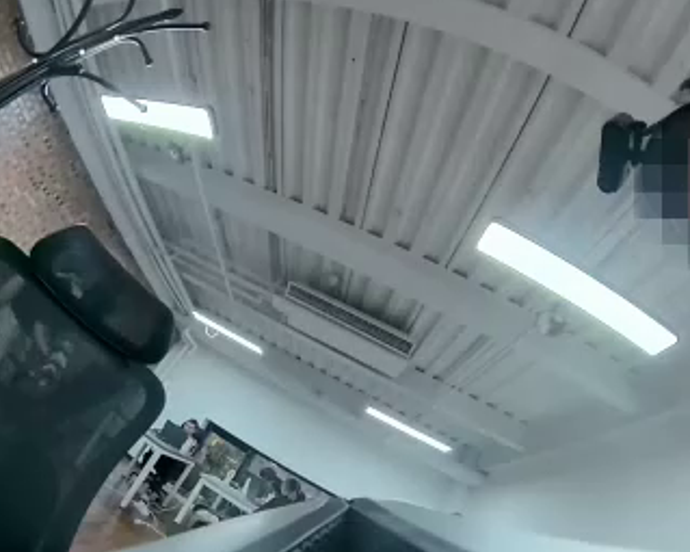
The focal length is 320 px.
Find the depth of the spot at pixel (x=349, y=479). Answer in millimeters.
3521 millimeters or so.
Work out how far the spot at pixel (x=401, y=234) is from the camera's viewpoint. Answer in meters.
It's roughly 2.288 meters from the lens.
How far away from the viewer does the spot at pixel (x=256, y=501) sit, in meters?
Depth: 2.402 meters.
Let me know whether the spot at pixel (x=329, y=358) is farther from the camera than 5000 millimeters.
No.
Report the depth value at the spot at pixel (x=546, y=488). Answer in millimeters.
That's 2280 millimeters.
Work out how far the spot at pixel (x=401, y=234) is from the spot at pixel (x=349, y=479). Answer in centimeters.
My estimate is 306.6 centimeters.
